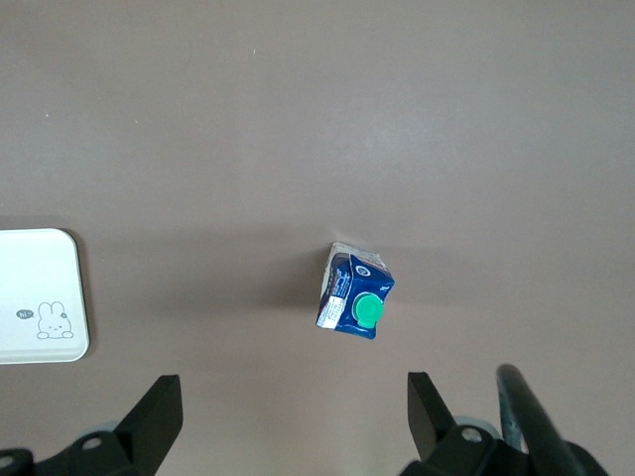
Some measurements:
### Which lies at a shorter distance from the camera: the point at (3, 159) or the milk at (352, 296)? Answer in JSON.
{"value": "milk at (352, 296)"}

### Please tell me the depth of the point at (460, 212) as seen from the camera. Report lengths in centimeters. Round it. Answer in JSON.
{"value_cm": 59}

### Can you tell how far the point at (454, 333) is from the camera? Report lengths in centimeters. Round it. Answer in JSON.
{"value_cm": 63}

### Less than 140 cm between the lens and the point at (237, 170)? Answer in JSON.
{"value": true}

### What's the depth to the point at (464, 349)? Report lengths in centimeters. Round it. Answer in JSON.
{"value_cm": 63}

